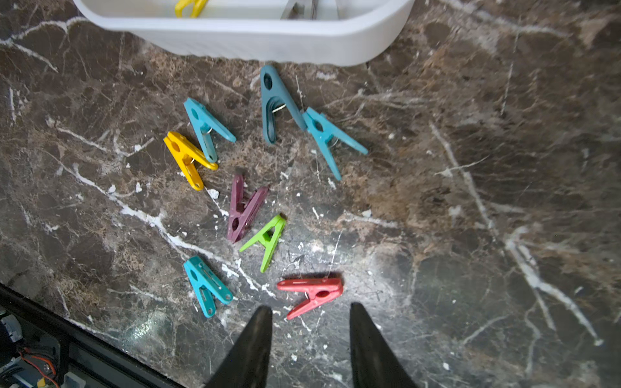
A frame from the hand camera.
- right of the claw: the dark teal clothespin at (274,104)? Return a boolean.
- False
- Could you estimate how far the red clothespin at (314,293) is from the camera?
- Roughly 17.7 centimetres.
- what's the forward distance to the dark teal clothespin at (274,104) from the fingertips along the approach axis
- Roughly 12.7 centimetres.
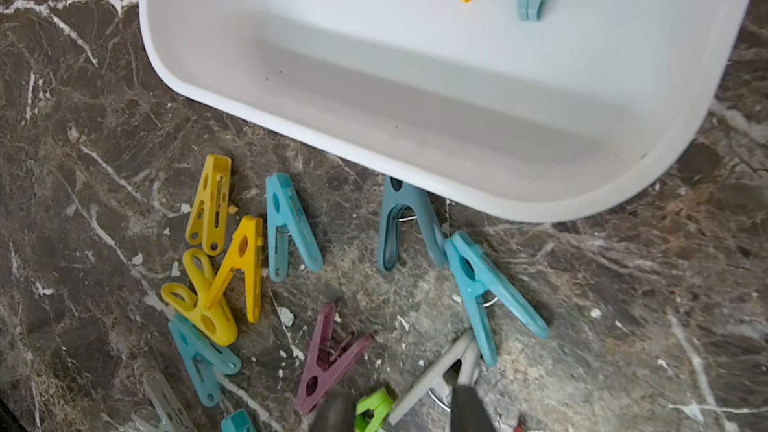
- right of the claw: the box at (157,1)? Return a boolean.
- False
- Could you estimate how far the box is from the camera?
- Roughly 21.6 centimetres.
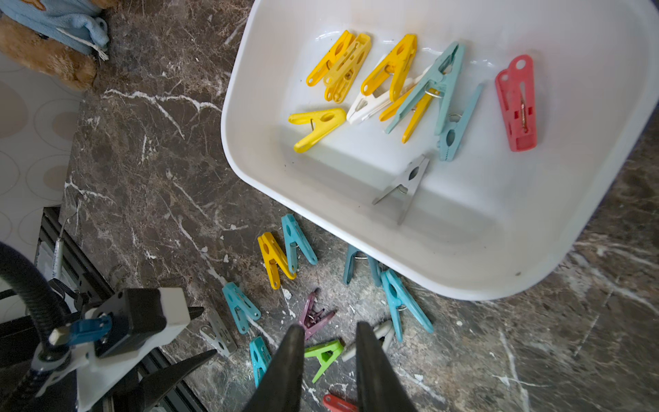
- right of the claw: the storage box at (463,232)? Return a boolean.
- True
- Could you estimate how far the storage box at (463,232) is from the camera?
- Roughly 18.1 centimetres.
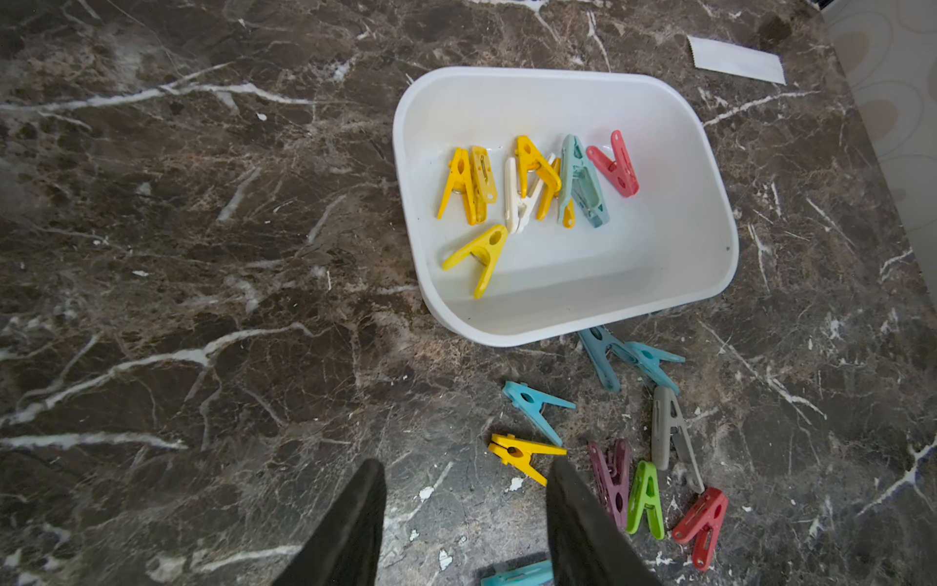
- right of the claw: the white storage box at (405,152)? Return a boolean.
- False
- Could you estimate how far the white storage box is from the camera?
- Roughly 19.3 centimetres.
